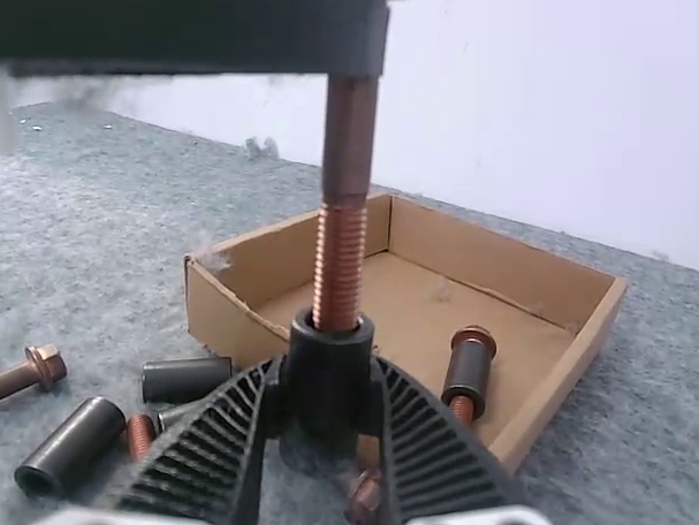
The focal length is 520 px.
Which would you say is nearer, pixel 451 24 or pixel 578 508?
pixel 578 508

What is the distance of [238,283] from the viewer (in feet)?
0.916

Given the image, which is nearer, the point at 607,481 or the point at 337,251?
the point at 337,251

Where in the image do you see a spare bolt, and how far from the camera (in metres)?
[17, 377], 0.219 metres

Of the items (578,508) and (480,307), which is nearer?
(578,508)

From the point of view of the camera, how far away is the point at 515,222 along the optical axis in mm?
461

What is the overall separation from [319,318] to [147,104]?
1.945 feet

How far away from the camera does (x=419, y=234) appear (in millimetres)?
342

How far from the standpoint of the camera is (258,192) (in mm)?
458

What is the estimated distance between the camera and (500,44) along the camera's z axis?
406 millimetres

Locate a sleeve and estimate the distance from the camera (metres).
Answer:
(328,357), 0.114 metres

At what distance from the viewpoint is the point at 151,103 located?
0.618 meters

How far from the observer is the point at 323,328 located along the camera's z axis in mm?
117

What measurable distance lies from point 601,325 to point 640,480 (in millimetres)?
67

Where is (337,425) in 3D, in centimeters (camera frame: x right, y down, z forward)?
(-0.3, 3.7, 12.0)

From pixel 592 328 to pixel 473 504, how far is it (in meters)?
0.178

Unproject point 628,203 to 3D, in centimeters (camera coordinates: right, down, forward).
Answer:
(21.8, -4.6, 41.3)

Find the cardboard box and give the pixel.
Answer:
(495, 255)

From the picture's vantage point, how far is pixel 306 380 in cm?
11.7

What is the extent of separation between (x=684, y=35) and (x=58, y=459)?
0.426m
